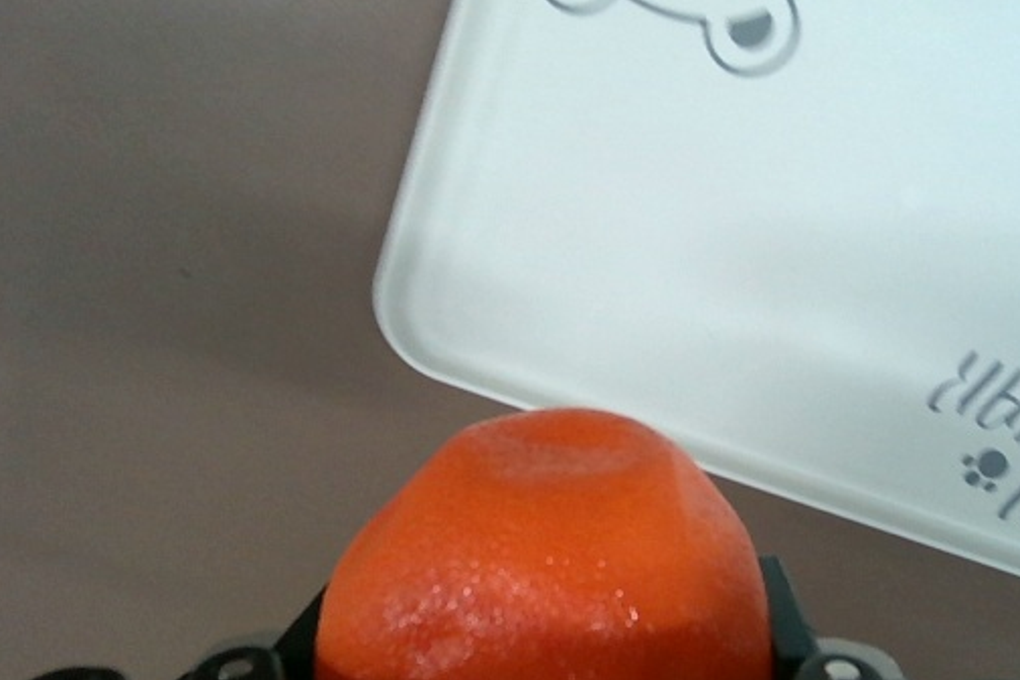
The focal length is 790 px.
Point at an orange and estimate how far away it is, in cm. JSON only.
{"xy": [543, 620], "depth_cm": 11.0}
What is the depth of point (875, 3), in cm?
29.0
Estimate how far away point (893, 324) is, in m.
0.321
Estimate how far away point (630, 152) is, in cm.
30.7
